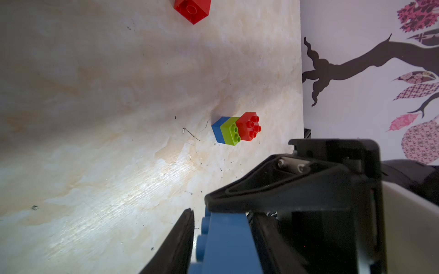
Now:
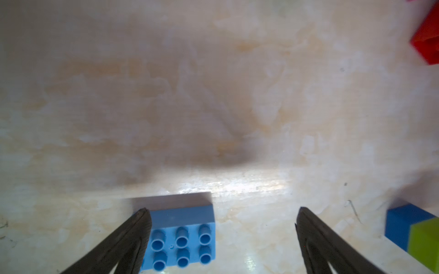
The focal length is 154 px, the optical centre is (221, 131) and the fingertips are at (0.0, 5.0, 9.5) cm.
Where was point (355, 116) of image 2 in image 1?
[158, 65]
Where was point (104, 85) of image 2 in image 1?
out of view
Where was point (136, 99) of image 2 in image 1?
out of view
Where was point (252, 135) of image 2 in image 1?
[56, 98]
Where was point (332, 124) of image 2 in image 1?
[141, 74]
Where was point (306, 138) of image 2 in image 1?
[123, 90]
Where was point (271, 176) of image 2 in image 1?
[103, 132]
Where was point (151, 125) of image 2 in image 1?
out of view
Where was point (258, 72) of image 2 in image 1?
[29, 33]
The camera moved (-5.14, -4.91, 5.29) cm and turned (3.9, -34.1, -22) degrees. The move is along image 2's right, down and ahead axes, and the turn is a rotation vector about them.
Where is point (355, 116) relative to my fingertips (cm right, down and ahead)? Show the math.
Match in image 1: (158, 65)
Lens distortion: small
Without the rotation = (158, 65) rotated by (-3.9, 34.1, 22) degrees = (278, 77)
Shift in x = 278 - 355 = -77 px
Pixels from centre = 278 - 221 = 57 px
Depth = (focal length · move right - pixels from centre · move ahead) / shift = (154 · (-5.14) - 57 · 5.29) / (-77) = (-791.56 - 301.53) / (-77) = -1093.09 / (-77) = 14.2 cm
Right of the camera = (x - centre x) · depth / focal length = (355 - 221) · 14.2 / 154 = 12.4 cm
Down from the camera = (y - centre y) · depth / focal length = (116 - 131) · 14.2 / 154 = -1.4 cm
Offset = (right, down, depth) - fingertips = (12.4, -1.4, 14.2) - (0.0, 5.0, 9.5) = (12.4, -6.4, 4.7) cm
Between the fingers? no
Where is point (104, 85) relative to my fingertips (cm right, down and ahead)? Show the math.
Match in image 1: out of view, so can't triangulate
Depth ≈ 10.2 cm
Right of the camera ≈ -7.7 cm
Down from the camera ≈ -2.8 cm
Offset = (right, down, depth) - fingertips = (-7.7, -2.8, 10.2) - (0.0, 5.0, 9.5) = (-7.7, -7.8, 0.7) cm
Between the fingers? no
